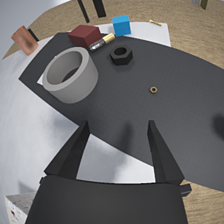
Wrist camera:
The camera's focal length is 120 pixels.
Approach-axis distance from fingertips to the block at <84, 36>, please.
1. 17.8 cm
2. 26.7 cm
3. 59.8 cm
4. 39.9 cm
1. 17.8 cm
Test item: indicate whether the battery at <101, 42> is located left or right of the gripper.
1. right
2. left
2. left
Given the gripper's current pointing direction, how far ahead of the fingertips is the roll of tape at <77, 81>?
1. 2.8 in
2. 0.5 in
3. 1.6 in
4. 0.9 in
1. 2.8 in
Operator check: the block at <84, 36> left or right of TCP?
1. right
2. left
2. left
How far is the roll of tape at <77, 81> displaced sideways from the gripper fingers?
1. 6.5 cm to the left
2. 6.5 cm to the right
1. 6.5 cm to the left
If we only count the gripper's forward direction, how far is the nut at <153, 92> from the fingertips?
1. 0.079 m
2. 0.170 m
1. 0.079 m
